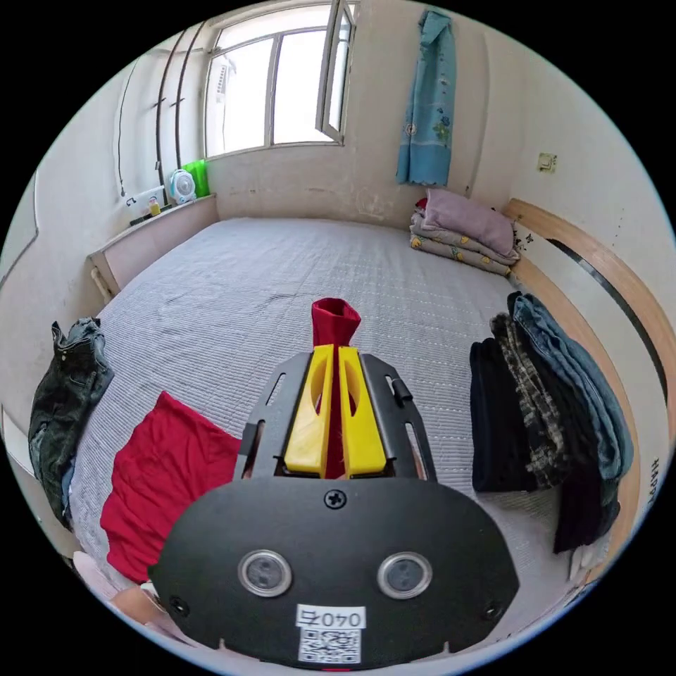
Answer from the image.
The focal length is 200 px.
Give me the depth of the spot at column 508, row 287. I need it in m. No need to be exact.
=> 0.90 m
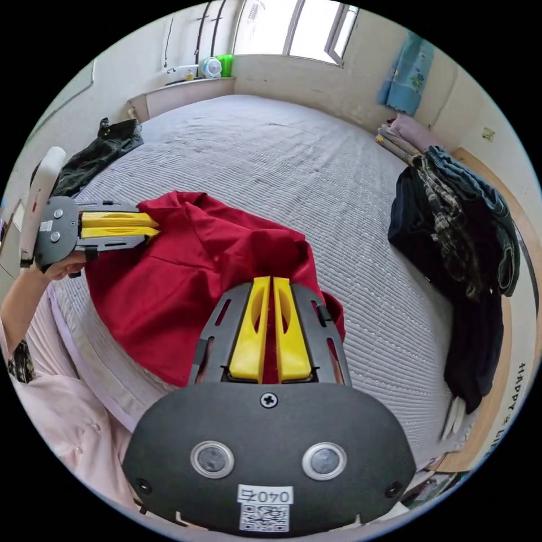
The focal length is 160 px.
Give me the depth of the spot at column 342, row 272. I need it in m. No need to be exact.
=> 0.25 m
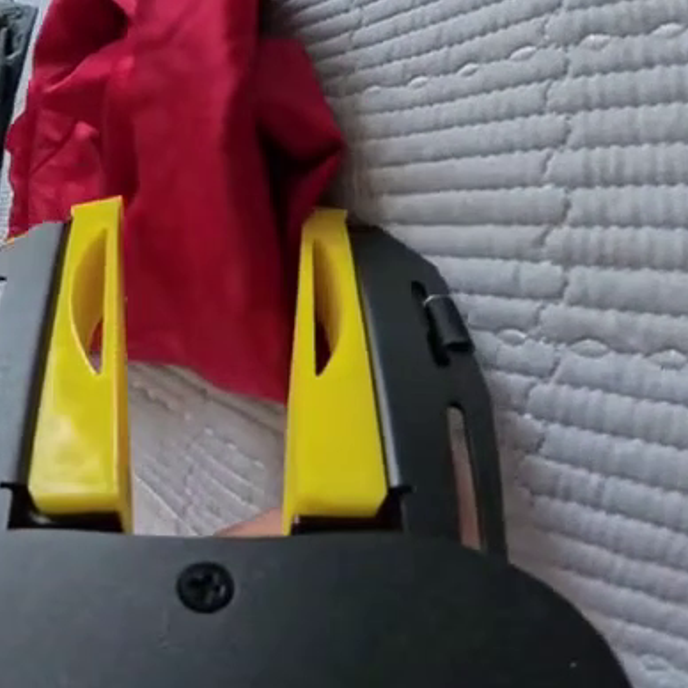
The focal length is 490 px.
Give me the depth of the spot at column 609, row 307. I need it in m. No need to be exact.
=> 0.11 m
